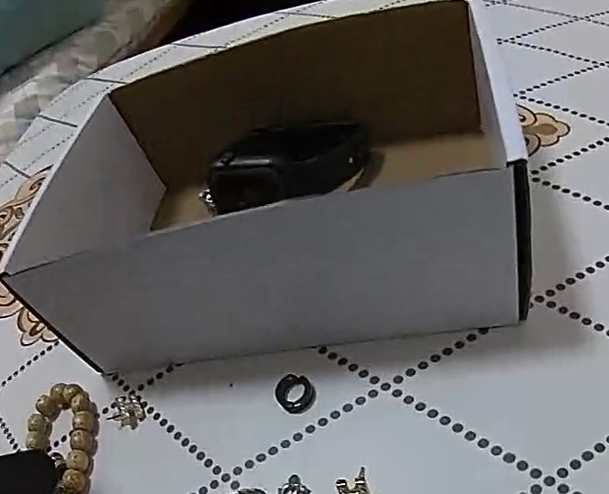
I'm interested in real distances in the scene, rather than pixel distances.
point-to-point distance the spot at pixel (238, 97)–the spot at pixel (316, 307)	0.126 m
white cardboard box visible	yes
the black watch z distance from camera	0.230 m
small gold earring (x, y)	(126, 410)
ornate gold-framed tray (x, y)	not in the image
pixel of the gold charm	(357, 492)
